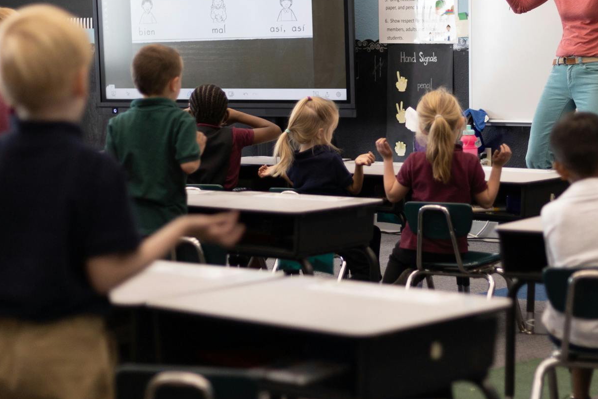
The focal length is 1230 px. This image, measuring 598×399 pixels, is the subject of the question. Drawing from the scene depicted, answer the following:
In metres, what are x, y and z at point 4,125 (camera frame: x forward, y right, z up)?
(3.81, -0.90, 0.23)

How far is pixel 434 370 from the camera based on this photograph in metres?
2.44

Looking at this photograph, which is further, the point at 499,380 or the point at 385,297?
the point at 499,380

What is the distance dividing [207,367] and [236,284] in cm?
20

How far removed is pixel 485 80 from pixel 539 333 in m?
2.78

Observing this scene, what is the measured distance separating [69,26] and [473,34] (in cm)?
590

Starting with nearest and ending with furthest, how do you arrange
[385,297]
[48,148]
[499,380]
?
[48,148], [385,297], [499,380]

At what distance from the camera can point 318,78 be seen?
8.20 metres

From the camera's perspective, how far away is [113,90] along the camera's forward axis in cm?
916

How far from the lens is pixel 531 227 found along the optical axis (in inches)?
148

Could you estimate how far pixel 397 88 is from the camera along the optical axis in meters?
8.19

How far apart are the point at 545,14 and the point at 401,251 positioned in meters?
3.05

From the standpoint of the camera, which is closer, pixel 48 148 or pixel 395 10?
pixel 48 148

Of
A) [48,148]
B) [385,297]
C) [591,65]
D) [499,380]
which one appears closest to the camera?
[48,148]

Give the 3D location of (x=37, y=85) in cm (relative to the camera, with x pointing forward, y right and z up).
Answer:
(209, -44, 19)

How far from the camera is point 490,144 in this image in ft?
24.4

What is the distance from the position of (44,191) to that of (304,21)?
621 cm

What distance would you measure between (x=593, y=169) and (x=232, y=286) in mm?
1229

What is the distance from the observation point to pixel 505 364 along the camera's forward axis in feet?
13.9

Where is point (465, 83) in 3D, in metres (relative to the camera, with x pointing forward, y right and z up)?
(7.90, 1.08, 0.75)

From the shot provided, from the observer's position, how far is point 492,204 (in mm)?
4984

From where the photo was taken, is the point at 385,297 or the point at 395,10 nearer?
the point at 385,297

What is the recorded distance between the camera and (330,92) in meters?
8.16
